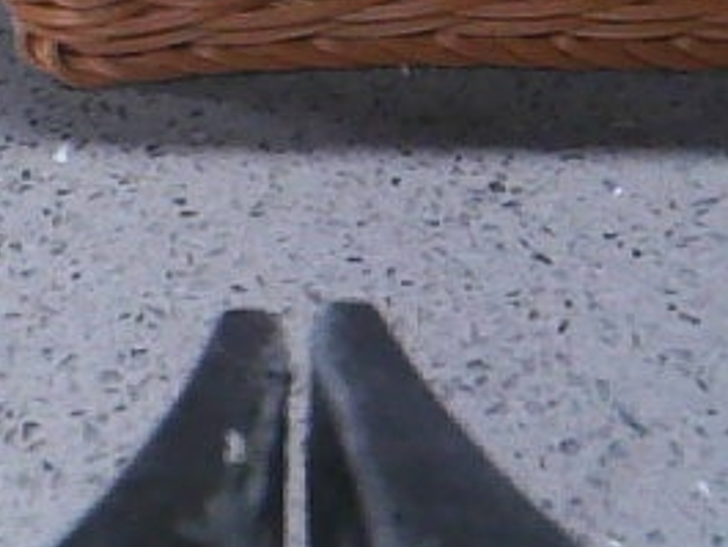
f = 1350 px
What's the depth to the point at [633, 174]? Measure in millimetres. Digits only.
218

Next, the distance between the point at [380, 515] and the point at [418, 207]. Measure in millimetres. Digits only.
133

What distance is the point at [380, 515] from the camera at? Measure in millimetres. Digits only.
80

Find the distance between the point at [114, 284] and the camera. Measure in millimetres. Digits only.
195

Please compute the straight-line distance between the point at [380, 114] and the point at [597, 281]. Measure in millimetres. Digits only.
50

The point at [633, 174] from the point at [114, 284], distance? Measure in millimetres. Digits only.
84

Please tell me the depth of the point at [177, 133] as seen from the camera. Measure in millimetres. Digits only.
221

